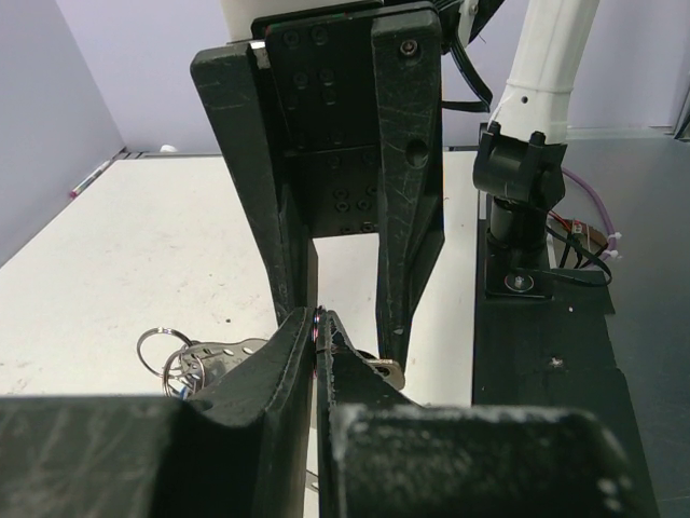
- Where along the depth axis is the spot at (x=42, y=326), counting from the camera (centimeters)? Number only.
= 59.0
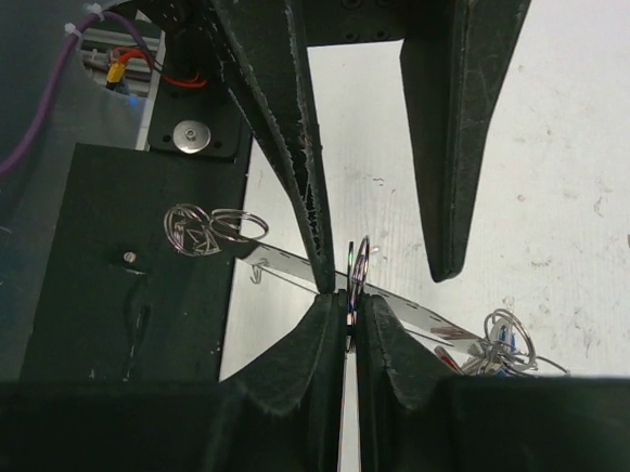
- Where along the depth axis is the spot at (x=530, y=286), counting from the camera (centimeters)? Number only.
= 38.6
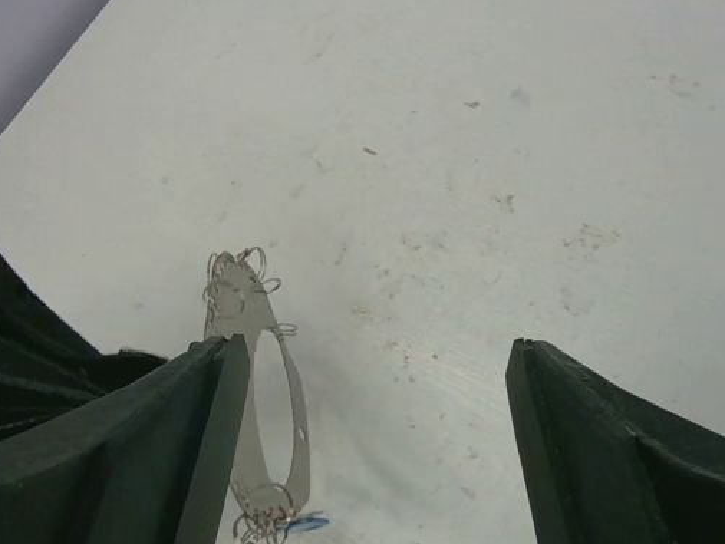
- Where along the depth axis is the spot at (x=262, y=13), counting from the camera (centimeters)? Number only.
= 62.3
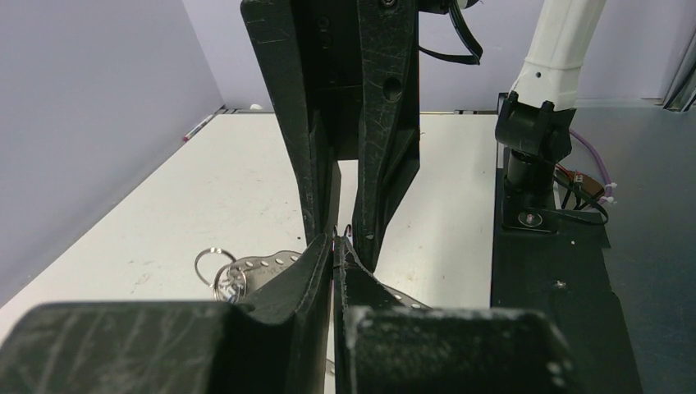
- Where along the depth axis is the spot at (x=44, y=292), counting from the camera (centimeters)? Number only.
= 55.9
